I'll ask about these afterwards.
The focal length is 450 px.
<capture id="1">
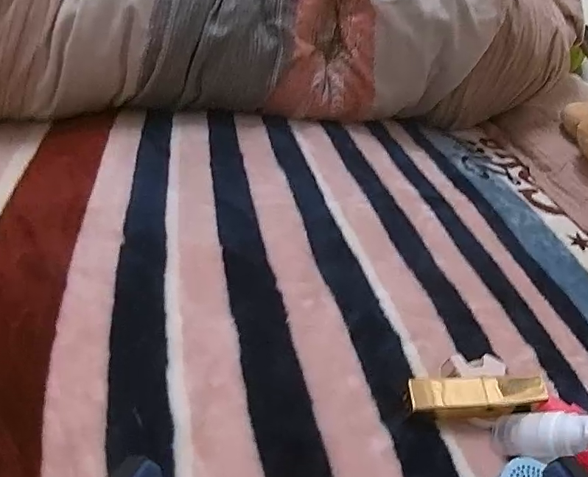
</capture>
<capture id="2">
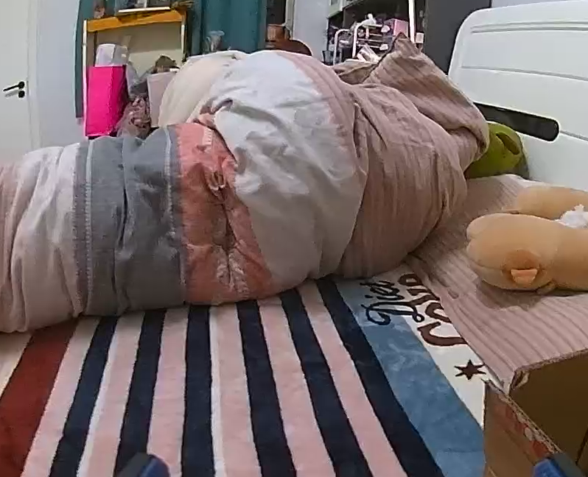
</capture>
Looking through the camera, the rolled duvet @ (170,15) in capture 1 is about 40.3 centimetres away.
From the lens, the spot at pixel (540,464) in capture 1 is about 16.9 centimetres away.
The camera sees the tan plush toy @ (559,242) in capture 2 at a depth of 50.3 centimetres.
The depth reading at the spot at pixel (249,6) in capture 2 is 261.9 centimetres.
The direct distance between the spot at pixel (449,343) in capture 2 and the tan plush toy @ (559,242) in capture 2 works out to 19.9 centimetres.
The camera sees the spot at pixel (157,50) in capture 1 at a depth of 41.9 centimetres.
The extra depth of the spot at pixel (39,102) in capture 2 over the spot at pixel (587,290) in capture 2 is 218.7 centimetres.
